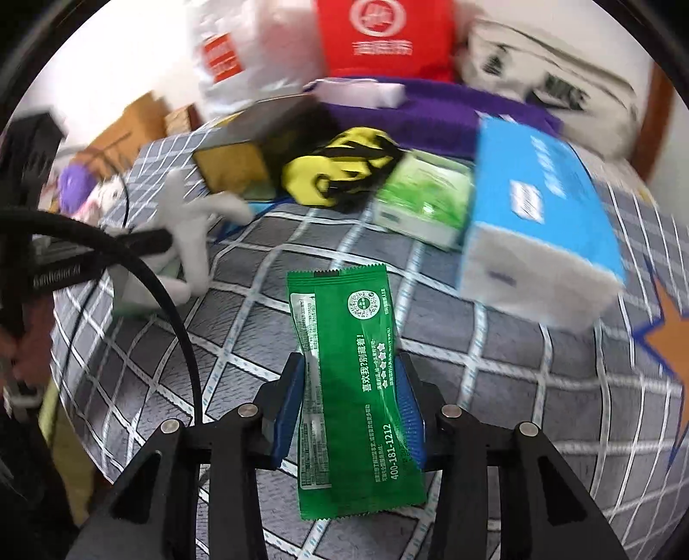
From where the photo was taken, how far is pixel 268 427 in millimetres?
70

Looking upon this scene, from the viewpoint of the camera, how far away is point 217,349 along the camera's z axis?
13.7 centimetres

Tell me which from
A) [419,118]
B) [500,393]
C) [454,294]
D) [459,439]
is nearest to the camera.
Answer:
[459,439]

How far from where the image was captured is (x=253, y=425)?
0.229 feet

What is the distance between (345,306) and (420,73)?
17.03 inches

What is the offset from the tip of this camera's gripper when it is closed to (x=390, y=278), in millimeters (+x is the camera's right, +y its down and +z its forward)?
(22, -45, 18)

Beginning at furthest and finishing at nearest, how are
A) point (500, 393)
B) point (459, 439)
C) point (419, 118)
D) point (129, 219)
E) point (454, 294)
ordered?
point (129, 219) → point (419, 118) → point (454, 294) → point (500, 393) → point (459, 439)

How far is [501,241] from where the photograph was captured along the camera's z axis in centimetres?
9.6

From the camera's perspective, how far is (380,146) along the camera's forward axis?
0.20 metres

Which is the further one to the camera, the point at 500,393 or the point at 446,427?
the point at 500,393

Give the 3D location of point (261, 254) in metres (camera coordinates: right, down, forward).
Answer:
(-0.058, -0.026, 0.168)

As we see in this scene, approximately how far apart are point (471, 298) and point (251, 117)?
232 mm

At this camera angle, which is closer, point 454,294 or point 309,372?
point 309,372

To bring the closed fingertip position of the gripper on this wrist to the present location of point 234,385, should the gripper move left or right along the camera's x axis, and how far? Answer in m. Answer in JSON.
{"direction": "left", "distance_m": 0.062}

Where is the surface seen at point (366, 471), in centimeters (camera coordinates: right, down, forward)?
(0.7, 7.4, 9.2)

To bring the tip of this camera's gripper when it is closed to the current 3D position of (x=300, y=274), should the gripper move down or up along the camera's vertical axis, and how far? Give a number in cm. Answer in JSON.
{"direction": "up", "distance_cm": 4.5}

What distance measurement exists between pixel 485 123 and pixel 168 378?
285 mm

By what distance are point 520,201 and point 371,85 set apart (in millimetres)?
311

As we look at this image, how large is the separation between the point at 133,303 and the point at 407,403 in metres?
0.18

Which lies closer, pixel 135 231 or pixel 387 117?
pixel 135 231

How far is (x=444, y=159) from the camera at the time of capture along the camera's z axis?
174 millimetres

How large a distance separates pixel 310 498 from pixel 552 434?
0.388 feet

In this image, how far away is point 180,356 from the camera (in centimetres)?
13.7

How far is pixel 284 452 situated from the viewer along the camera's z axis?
0.07 m

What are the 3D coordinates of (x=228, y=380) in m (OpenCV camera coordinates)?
(-0.066, 0.047, 0.128)

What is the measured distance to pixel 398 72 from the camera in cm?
32.5

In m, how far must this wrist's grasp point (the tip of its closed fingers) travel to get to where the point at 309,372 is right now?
0.03
